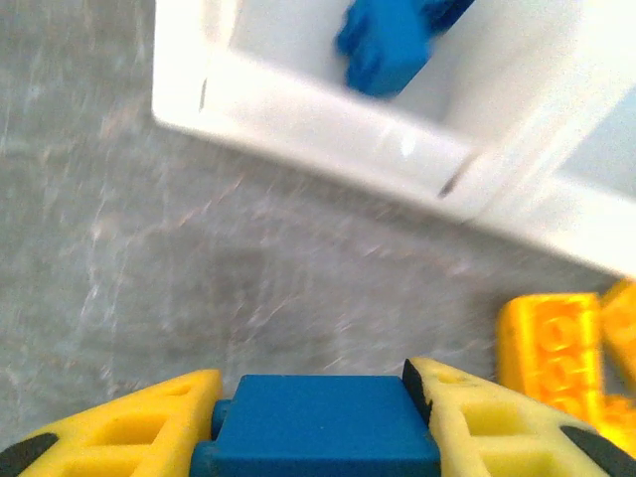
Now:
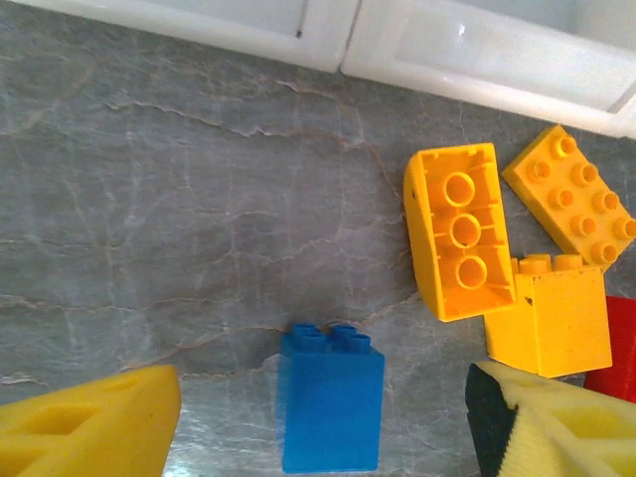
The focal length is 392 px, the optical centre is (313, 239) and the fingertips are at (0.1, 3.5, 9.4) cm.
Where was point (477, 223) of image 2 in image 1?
[573, 365]
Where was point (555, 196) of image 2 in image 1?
[633, 345]
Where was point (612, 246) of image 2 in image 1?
out of view
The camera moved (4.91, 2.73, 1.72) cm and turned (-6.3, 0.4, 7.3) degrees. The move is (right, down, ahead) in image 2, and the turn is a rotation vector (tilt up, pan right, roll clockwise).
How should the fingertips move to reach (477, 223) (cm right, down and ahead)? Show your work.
Same point in image 1: (573, 365)
Lens distortion: small
Without the rotation = (573, 365) rotated by (6.3, -0.4, -7.3) degrees = (574, 286)
Disparity in x = 574 - 477 = 97 px
Pixels from centre = 574 - 313 = 261 px
Depth = (focal length * move right - pixels from centre * move ahead) / disparity = (392 * 4.91 - 261 * 1.72) / 97 = (1924.72 - 448.92) / 97 = 1475.8 / 97 = 15.2 cm
Right of the camera = (x - centre x) * depth / focal length = (477 - 313) * 15.2 / 392 = 6.4 cm
Down from the camera = (y - centre y) * depth / focal length = (223 - 239) * 15.2 / 392 = -0.6 cm
Offset = (right, down, depth) - fingertips = (6.4, -0.6, 15.2) - (0.1, 3.5, 9.4) = (6.3, -4.1, 5.8) cm
If I closed now, would that point be between the fingertips? no
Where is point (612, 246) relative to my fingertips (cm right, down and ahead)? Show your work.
Same point in image 1: out of view, so can't triangulate
Depth ≈ 17.1 cm
Right of the camera ≈ 13.2 cm
Down from the camera ≈ 0.3 cm
Offset = (right, down, depth) - fingertips = (13.2, 0.3, 17.1) - (0.1, 3.5, 9.4) = (13.1, -3.2, 7.7) cm
If I closed now, would that point be between the fingertips? no
